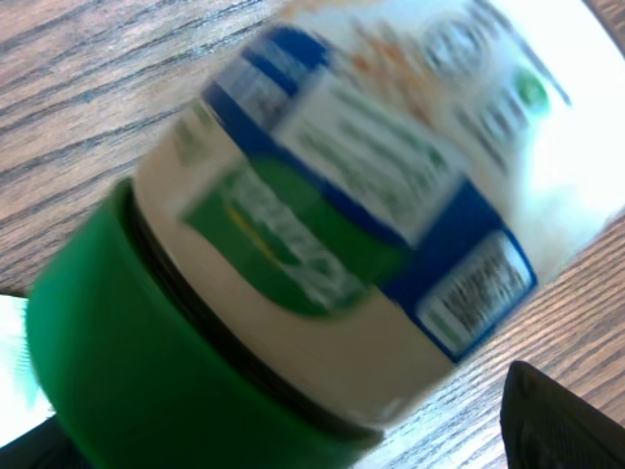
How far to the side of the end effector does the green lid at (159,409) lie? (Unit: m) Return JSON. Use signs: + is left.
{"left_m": 0.020}
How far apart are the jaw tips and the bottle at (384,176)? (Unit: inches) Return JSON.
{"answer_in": 2.5}
